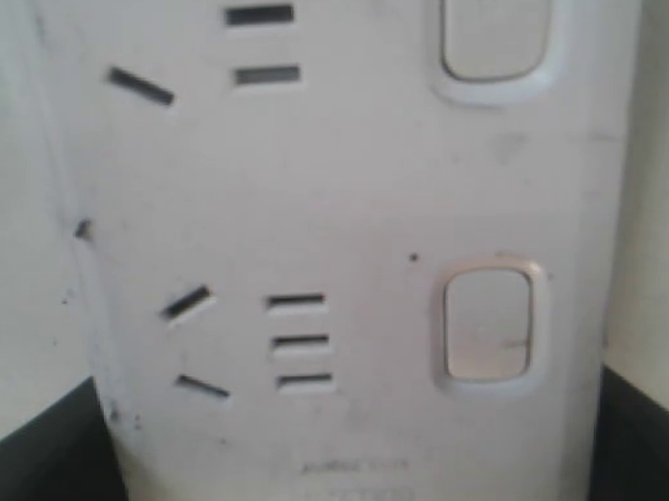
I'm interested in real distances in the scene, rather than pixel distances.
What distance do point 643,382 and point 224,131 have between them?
0.282ft

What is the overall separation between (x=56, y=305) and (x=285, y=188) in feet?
0.226

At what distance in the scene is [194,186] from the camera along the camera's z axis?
63 mm

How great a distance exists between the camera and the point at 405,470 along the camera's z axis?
8.0 centimetres

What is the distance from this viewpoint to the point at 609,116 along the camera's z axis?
0.058 meters

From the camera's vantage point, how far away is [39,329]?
11.7 centimetres

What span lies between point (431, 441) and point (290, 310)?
0.078 ft

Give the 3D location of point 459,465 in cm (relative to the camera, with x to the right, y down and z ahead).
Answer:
(1.5, 2.6, 7.9)

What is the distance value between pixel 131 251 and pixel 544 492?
5.8cm

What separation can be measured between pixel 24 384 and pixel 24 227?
0.110 ft

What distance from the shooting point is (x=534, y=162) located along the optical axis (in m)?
0.060

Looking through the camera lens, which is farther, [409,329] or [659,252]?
[659,252]

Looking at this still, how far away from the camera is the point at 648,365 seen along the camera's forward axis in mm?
108

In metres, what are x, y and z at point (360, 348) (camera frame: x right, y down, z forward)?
(0.003, 0.011, 0.070)

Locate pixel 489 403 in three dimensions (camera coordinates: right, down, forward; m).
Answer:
(0.018, 0.017, 0.073)

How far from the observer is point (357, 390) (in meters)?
0.073

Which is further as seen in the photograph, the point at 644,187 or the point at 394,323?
the point at 644,187

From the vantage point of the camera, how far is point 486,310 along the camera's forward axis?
0.223 ft

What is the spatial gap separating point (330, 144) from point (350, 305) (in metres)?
0.018

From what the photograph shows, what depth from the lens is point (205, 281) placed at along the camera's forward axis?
0.221ft
